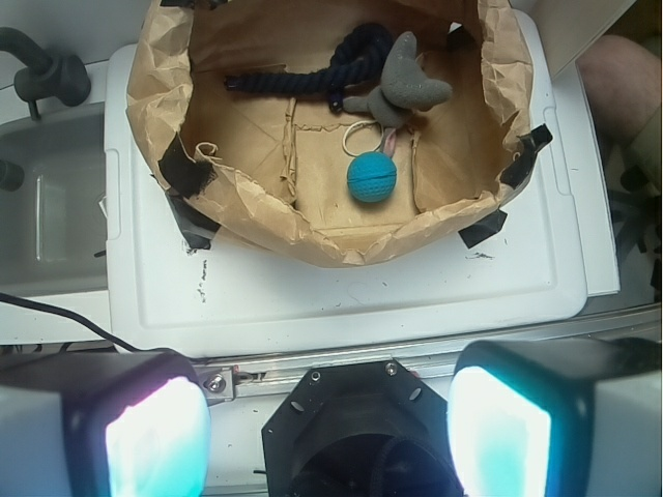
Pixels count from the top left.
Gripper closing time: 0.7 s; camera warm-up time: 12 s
How much more distant than point 515,60 is point 381,36 (centimetres)? Answer: 7.6 cm.
Q: distance between point 436,196 and the white counter located at 363,295 (centimetres)? Answer: 10.4 cm.
Say the depth of the white counter located at 363,295. Give it in centimetres. Answer: 29.2 cm.
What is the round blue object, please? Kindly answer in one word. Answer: Ball
how far between point 381,36 and point 338,138
Give it in centimetres. Answer: 8.8 cm.
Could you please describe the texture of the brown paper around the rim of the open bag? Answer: Crumpled and wrinkled
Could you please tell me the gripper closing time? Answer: The gripper closing time is 0.7 s.
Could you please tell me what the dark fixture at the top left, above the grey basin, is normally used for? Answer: It is normally used to supply running water.
